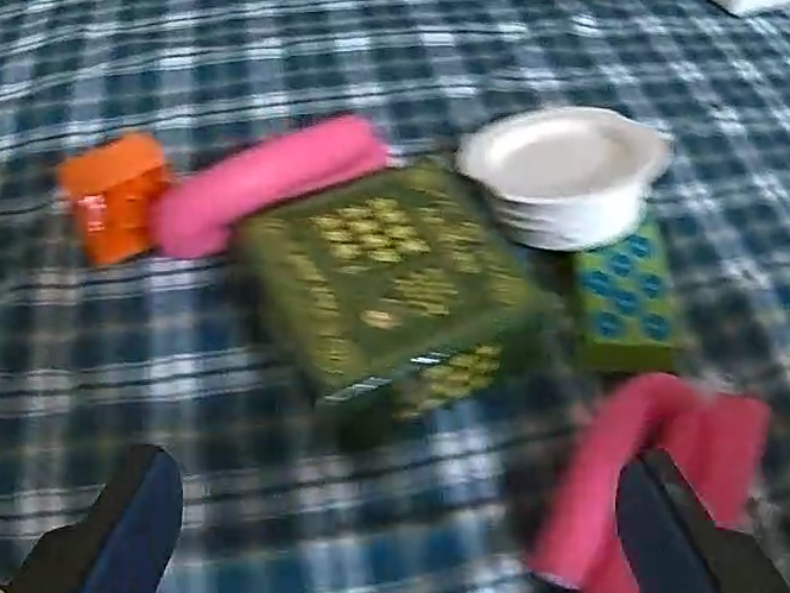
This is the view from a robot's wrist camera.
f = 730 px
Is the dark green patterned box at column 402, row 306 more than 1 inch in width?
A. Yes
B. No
A.
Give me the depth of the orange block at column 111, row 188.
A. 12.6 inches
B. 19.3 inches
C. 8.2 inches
C.
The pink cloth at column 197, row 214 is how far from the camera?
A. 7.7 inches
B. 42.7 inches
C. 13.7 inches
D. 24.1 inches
A.
